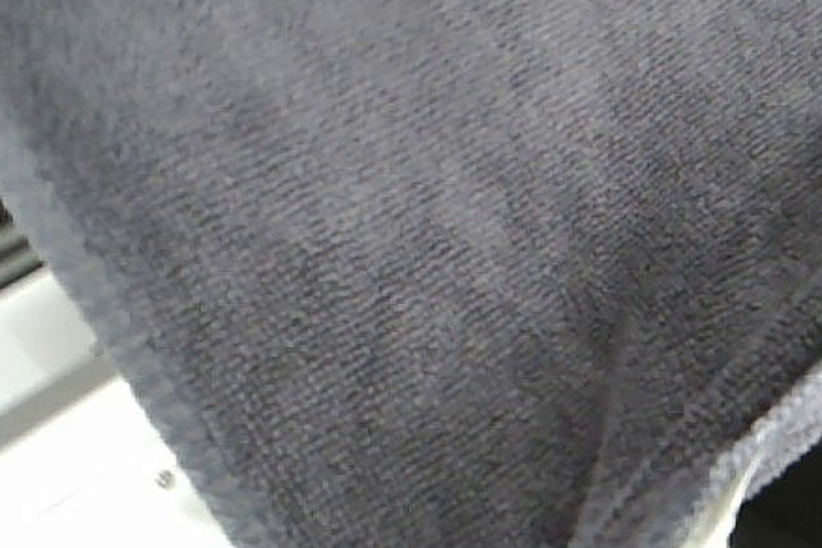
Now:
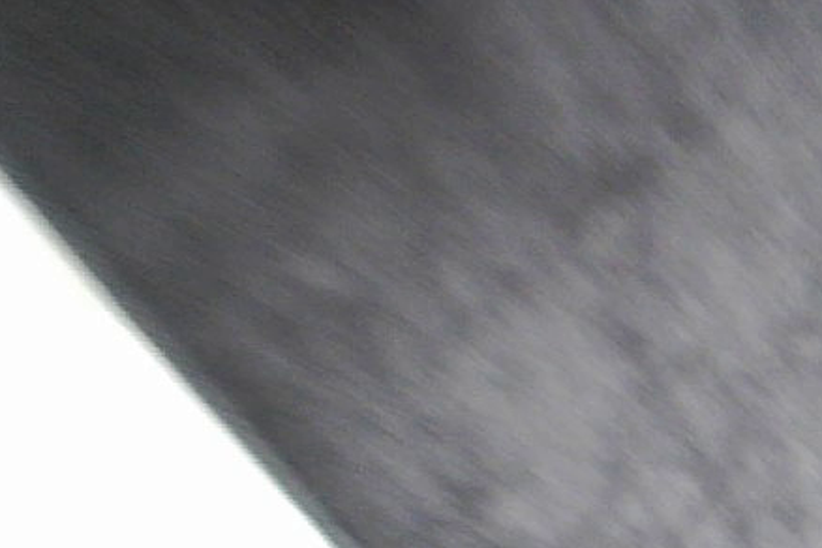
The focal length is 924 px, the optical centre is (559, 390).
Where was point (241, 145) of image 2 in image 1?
out of view
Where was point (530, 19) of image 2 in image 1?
out of view
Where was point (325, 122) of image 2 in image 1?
out of view
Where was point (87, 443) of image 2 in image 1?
out of view
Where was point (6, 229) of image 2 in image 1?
out of view
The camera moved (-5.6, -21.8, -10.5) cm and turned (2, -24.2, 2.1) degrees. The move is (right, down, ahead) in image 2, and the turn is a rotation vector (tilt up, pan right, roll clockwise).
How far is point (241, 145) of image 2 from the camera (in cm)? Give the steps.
Match in image 1: out of view, so can't triangulate
Depth by eye ≈ 21.6 cm
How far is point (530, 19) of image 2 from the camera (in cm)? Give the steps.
Match in image 1: out of view, so can't triangulate
Depth by eye ≈ 22.5 cm
